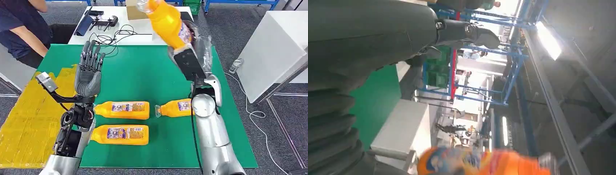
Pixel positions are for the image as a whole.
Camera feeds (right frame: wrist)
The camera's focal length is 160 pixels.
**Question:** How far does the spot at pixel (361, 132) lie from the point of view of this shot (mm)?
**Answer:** About 643 mm.

